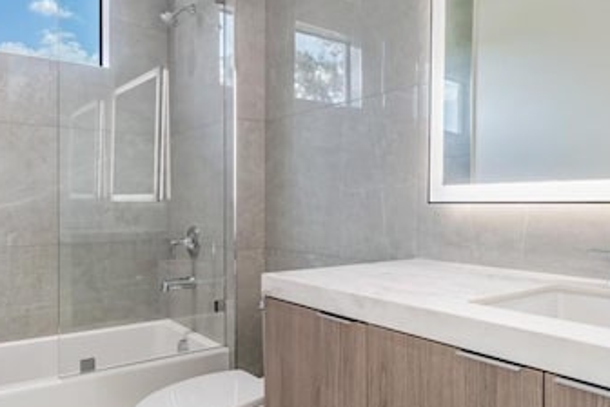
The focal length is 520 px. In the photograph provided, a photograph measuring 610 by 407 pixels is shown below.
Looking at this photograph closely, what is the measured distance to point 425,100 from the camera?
1716 mm

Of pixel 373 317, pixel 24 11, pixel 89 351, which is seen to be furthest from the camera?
pixel 24 11

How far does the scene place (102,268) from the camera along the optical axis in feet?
7.83

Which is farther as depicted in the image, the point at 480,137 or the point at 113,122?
the point at 113,122

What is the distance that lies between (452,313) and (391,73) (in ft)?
3.75

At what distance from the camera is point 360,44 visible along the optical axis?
199 centimetres

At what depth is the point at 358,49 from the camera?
1999mm

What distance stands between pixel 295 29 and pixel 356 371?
1.72 meters

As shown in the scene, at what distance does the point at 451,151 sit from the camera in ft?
5.37

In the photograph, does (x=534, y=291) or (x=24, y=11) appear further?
(x=24, y=11)

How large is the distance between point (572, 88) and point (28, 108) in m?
2.54

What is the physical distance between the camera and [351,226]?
2.03m

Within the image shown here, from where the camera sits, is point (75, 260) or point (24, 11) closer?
point (75, 260)

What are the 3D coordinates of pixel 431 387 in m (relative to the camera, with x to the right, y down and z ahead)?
(0.24, 0.35, 0.96)

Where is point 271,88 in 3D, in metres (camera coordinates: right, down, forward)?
(-0.15, -0.56, 2.56)

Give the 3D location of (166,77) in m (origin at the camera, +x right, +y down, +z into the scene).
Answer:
(-0.63, -0.58, 2.49)

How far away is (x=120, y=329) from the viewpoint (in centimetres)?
236

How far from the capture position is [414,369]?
996mm

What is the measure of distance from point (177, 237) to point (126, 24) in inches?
38.4

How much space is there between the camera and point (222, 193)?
2539 millimetres

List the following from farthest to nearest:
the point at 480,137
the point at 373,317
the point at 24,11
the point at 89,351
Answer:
1. the point at 24,11
2. the point at 89,351
3. the point at 480,137
4. the point at 373,317

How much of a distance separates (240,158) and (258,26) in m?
0.66

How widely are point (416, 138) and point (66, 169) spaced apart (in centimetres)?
160
